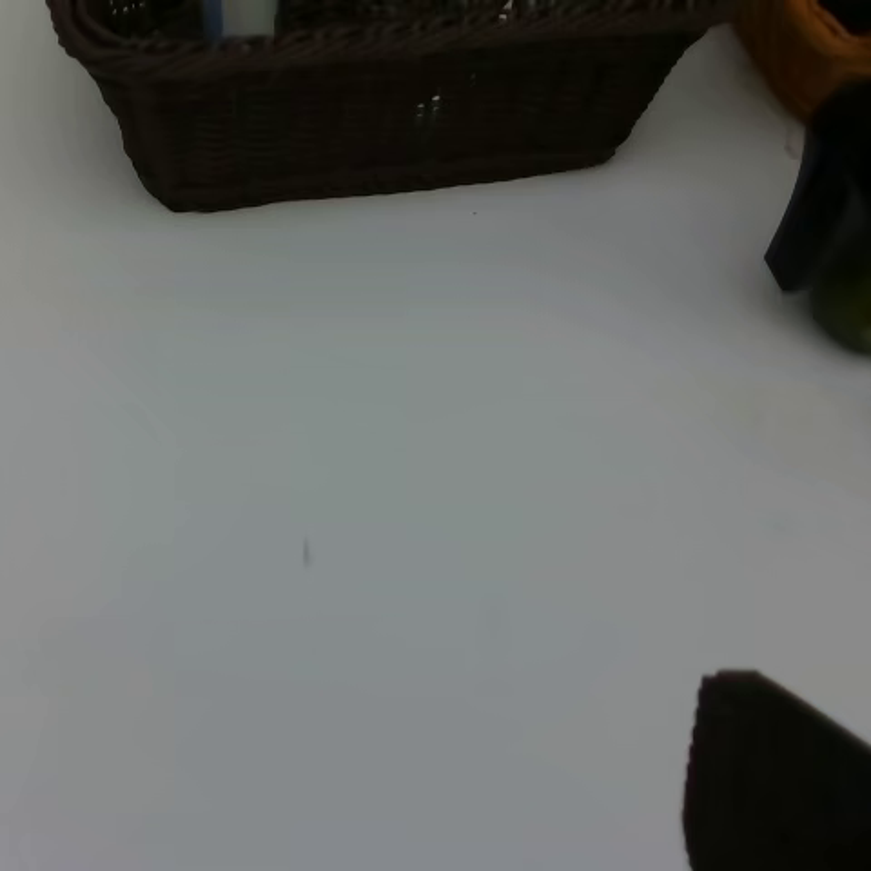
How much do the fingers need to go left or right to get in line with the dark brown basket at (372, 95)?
Maybe 3.1 cm right.
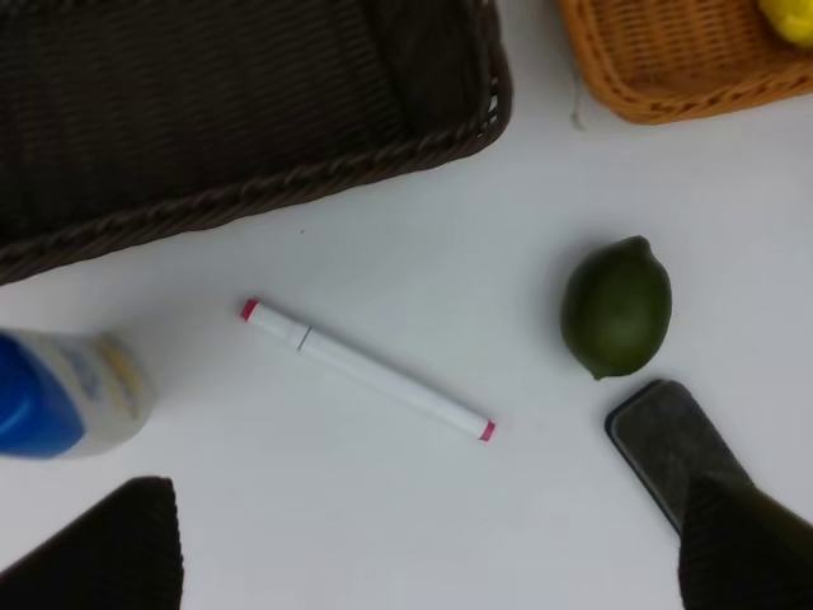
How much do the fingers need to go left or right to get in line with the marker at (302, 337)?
Maybe 6.4 cm left.
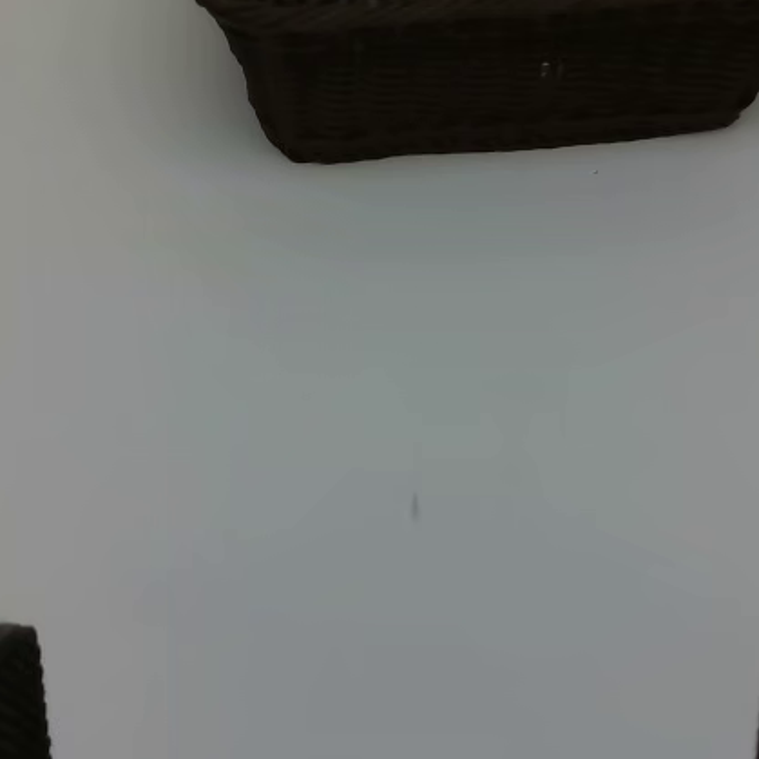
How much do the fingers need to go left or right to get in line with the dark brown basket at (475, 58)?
Maybe 4.3 cm right.
